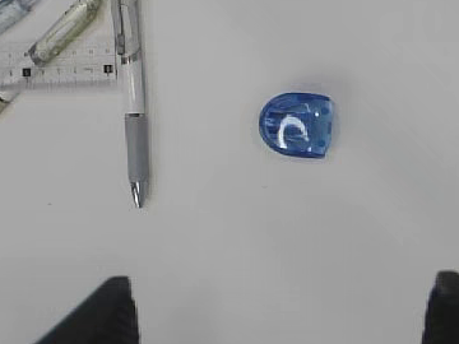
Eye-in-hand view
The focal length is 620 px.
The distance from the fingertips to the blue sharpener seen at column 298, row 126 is 0.23 meters.
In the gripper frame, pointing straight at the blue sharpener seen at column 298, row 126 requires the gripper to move down.
